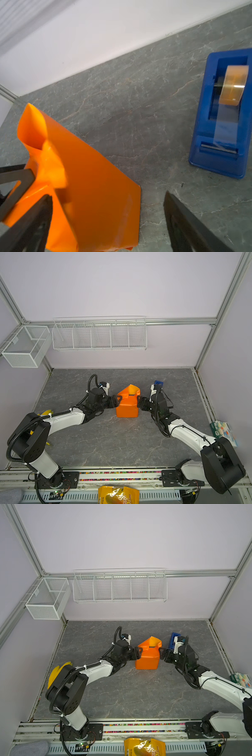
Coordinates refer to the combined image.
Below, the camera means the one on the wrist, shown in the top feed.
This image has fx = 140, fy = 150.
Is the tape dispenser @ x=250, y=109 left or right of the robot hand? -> Right.
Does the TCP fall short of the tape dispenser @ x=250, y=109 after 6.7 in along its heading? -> No.
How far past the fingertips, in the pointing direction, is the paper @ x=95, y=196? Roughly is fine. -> 1 in.
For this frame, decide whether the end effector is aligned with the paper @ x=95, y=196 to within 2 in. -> Yes.
